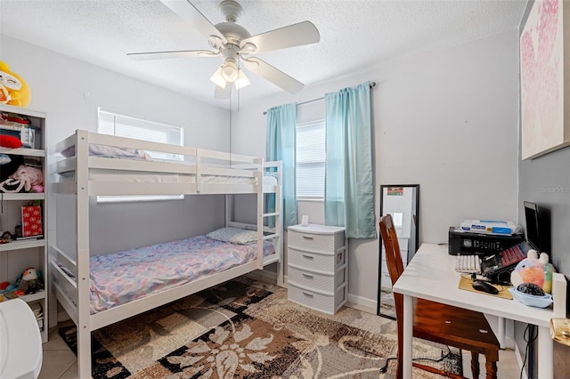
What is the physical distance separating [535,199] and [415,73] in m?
1.49

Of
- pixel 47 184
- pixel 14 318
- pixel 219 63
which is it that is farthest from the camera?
pixel 219 63

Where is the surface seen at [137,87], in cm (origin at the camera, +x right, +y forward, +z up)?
(-168, 289, 117)

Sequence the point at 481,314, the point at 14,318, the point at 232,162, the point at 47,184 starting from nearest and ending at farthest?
the point at 14,318 < the point at 481,314 < the point at 47,184 < the point at 232,162

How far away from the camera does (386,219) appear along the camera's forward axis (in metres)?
1.57

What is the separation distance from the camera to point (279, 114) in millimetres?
3252

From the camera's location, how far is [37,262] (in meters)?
2.18

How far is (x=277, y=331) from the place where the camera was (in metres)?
2.17

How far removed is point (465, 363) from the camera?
1775 millimetres

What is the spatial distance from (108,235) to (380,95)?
3.14m

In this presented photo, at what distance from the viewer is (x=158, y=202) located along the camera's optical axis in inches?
120

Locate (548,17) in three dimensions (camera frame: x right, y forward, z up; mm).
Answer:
(1162, 1118, 761)

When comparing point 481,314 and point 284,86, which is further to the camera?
point 284,86

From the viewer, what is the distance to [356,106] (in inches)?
105

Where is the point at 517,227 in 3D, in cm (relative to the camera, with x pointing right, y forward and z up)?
(163, 177, -26)

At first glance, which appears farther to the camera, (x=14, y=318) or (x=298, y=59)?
(x=298, y=59)

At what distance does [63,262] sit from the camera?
6.55ft

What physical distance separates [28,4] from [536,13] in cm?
307

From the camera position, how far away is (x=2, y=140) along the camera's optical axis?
183cm

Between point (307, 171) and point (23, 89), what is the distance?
2674 mm

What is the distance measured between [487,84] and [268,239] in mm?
2625

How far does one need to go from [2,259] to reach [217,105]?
9.27ft

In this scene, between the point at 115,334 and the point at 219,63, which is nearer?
the point at 115,334
